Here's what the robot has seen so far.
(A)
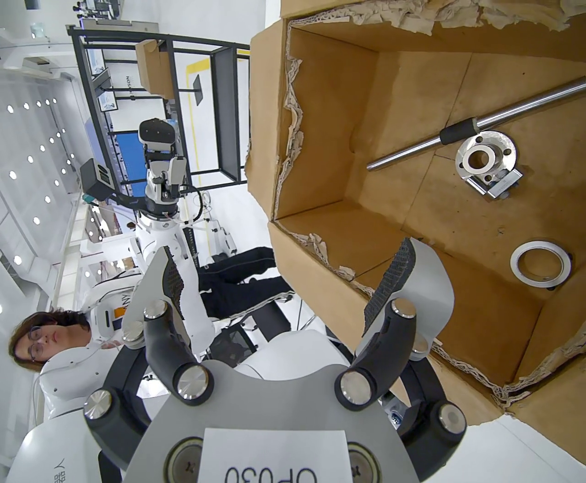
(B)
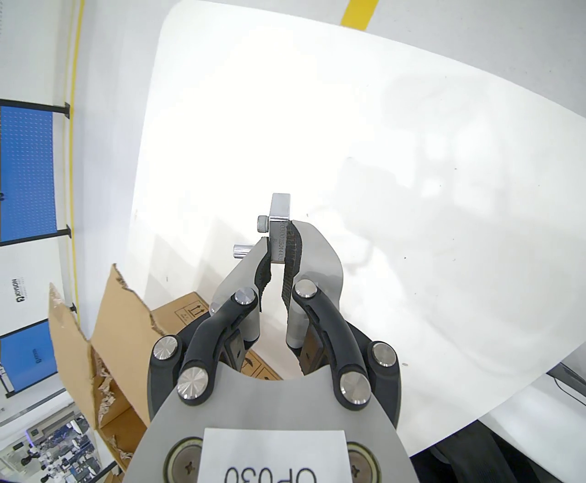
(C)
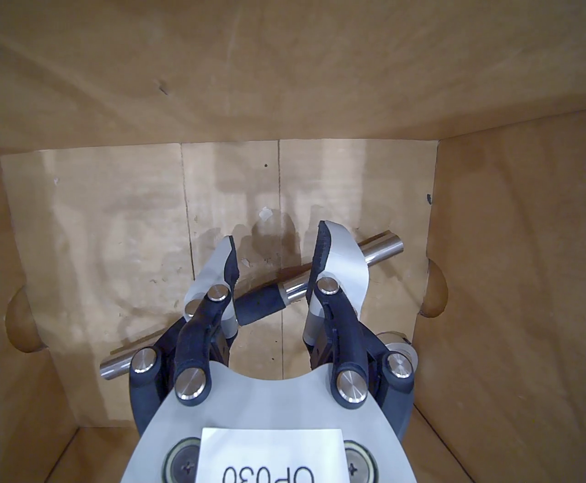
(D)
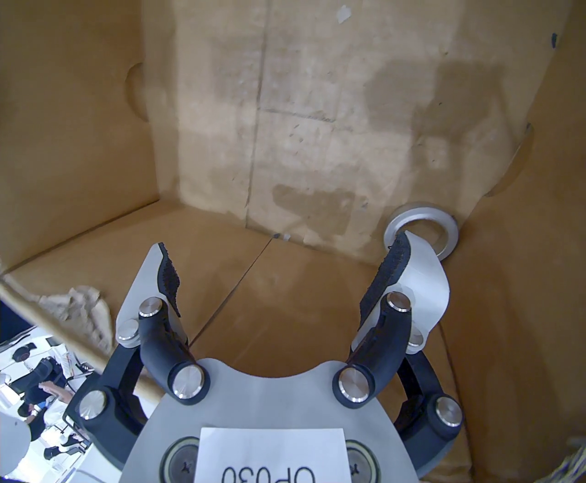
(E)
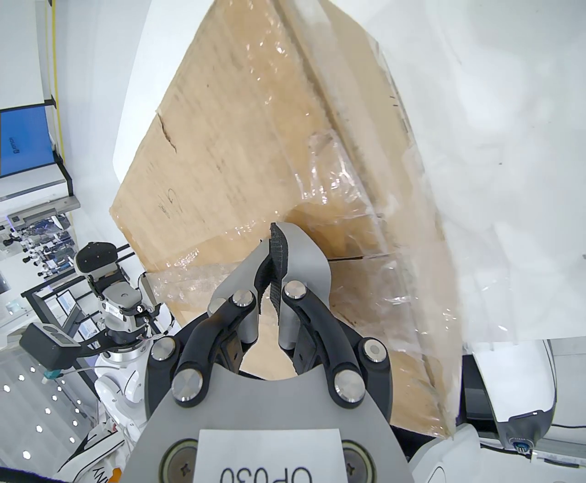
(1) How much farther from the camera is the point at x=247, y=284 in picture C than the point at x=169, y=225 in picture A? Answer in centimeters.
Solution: 10.3 centimeters
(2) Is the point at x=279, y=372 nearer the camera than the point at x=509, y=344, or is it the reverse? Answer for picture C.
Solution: the point at x=509, y=344
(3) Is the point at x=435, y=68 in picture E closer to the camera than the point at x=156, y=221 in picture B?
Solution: yes
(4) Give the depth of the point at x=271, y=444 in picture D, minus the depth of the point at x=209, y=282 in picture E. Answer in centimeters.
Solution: -14.2 centimeters
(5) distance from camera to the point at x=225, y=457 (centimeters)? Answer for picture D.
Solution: approximately 5.8 centimeters
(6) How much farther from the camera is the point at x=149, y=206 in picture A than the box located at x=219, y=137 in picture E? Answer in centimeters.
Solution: 28.8 centimeters
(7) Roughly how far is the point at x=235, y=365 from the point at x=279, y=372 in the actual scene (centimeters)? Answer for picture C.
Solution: approximately 12.4 centimeters
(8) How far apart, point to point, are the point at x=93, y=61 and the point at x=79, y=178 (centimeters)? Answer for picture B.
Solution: approximately 107.5 centimeters
